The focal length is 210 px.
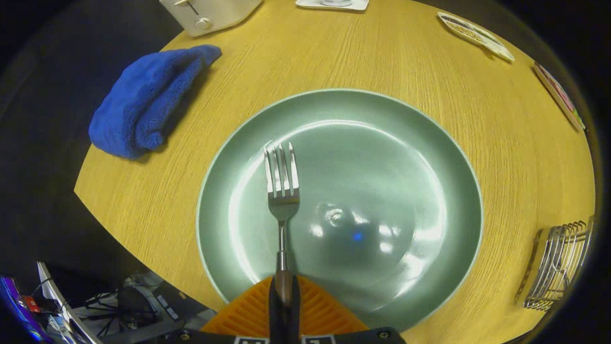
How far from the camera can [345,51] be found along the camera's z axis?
0.755 ft

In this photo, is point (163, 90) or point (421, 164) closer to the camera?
point (421, 164)

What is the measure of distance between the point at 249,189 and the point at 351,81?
6.59 inches

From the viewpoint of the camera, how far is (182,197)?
19.5 cm

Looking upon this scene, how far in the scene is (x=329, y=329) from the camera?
68 mm

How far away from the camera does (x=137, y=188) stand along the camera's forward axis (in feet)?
0.700

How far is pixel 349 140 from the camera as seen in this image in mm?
173

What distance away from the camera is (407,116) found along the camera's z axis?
0.155 meters

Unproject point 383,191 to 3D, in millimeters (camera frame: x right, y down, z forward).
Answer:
(61, 16, 156)

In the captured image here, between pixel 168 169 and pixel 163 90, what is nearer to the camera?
pixel 163 90

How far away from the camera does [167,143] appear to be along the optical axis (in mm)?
225

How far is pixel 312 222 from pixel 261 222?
1.59 inches

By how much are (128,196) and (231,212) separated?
0.606 feet

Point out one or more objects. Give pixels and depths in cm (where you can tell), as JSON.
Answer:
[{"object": "holder", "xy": [560, 267]}, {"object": "fork", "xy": [282, 196], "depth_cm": 16.3}]

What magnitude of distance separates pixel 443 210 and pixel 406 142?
2.70 inches

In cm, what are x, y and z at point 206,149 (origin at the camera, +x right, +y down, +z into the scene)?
(-10.5, -2.9, 20.8)

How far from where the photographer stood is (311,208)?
0.532 feet

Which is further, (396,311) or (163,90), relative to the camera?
(163,90)
